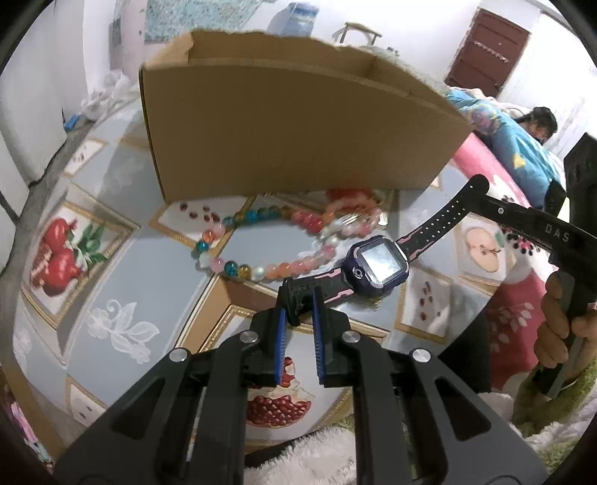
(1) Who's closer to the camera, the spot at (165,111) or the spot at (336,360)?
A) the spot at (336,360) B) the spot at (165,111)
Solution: A) the spot at (336,360)
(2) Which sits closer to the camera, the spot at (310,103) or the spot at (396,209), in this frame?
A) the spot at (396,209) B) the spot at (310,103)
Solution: B) the spot at (310,103)
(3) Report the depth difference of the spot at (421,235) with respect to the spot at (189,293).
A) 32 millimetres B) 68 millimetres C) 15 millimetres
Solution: A) 32 millimetres
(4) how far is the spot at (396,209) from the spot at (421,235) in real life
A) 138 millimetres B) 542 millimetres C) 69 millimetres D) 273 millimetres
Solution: C) 69 millimetres
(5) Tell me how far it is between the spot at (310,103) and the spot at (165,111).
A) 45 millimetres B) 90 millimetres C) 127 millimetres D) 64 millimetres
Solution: B) 90 millimetres
